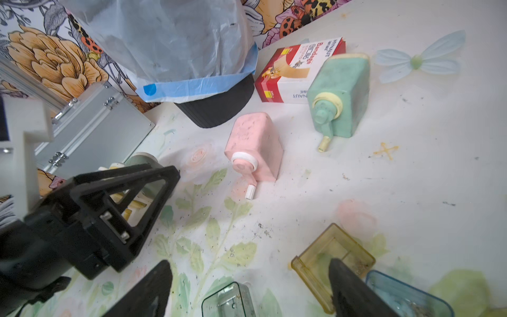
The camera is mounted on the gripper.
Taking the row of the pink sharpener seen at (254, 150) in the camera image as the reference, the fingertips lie below it.
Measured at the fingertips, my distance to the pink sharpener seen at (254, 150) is 136 mm.
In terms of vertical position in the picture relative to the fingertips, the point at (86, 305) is further down.
